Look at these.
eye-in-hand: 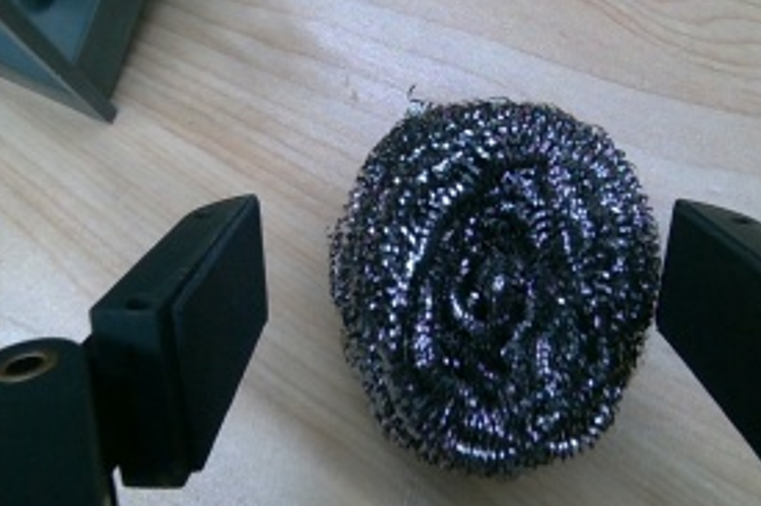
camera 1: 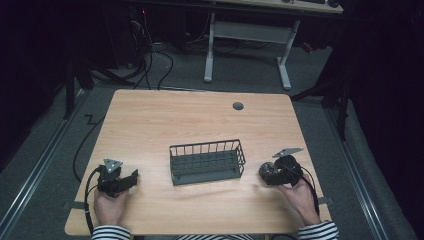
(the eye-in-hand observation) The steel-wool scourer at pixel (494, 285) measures 4.8 cm across.
